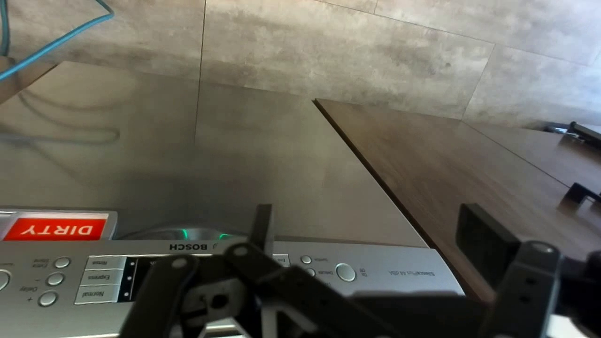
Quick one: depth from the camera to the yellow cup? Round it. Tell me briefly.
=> No yellow cup in view, so I can't say.
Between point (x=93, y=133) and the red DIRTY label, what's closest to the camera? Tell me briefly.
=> The red DIRTY label is nearer.
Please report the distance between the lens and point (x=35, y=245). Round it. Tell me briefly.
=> Its depth is about 30 cm.
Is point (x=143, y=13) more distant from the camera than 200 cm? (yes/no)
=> no
